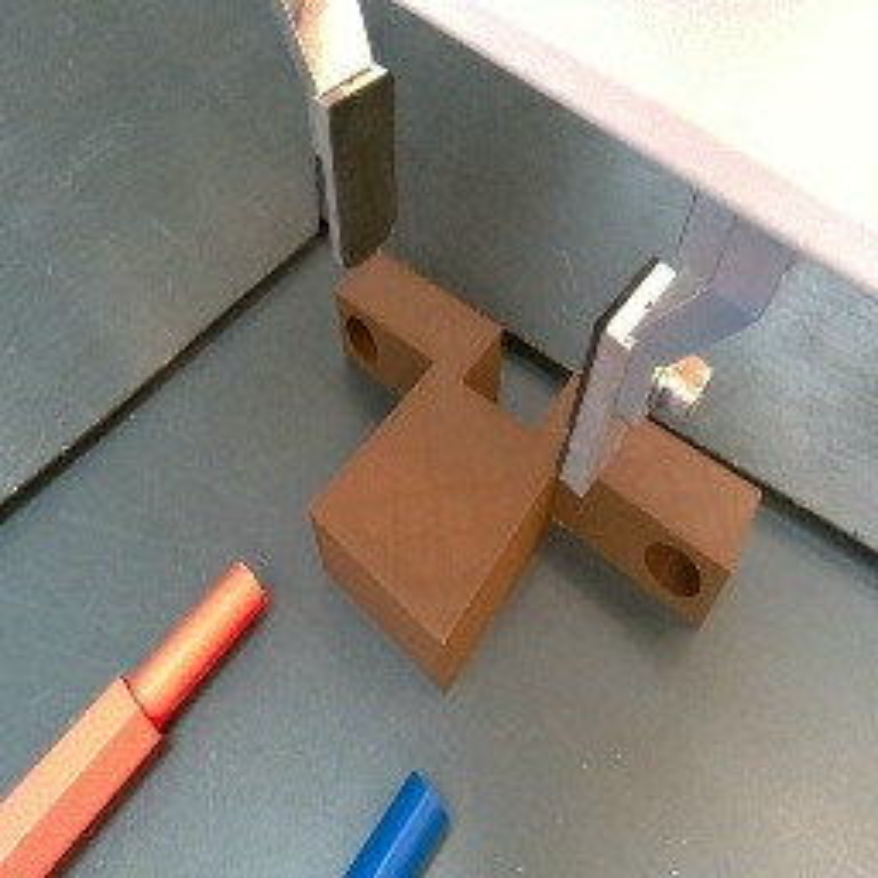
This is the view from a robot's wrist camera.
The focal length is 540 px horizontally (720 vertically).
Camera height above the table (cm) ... 17.9
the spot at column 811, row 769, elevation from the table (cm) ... 0.0
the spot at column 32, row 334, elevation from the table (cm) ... 3.6
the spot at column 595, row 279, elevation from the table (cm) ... 3.1
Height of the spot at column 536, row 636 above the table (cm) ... 0.0
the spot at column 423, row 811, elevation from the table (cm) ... 1.7
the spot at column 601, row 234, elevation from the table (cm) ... 4.1
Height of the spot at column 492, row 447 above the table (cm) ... 3.1
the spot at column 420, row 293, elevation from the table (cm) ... 3.1
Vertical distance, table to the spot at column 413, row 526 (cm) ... 3.0
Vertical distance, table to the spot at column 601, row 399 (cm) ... 9.1
